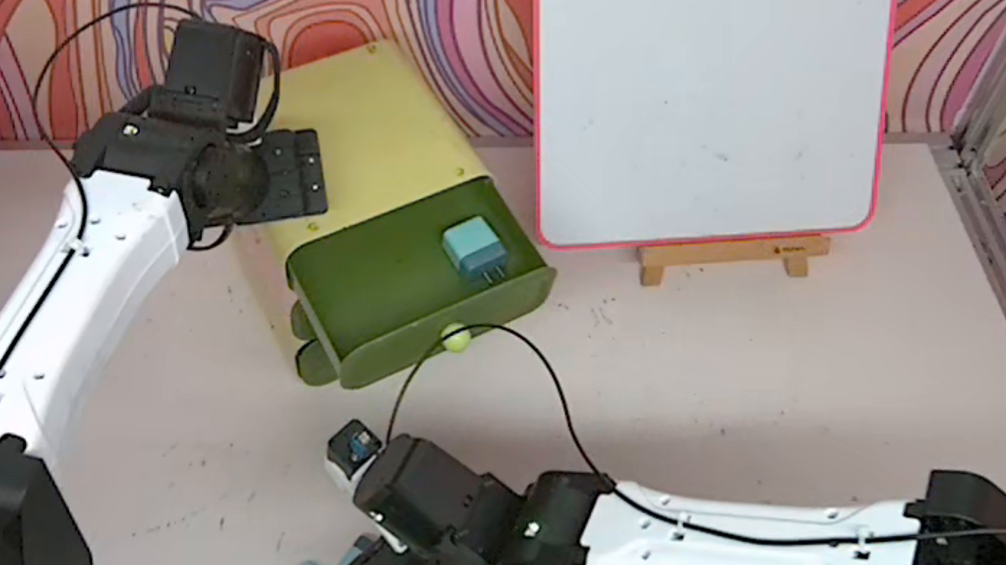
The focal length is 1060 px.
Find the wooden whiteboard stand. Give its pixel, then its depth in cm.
(797, 248), 106.2 cm
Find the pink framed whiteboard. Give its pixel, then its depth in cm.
(679, 100), 102.3 cm
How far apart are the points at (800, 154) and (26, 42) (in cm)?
82.6
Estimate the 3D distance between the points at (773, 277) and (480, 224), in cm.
36.2
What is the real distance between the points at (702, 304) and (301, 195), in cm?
49.8
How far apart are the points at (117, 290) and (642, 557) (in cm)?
31.3
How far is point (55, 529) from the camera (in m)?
0.495
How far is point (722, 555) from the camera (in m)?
0.534
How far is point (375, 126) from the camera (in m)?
0.955
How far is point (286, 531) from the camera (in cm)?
92.8
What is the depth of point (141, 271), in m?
0.580
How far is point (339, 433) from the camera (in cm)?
76.4
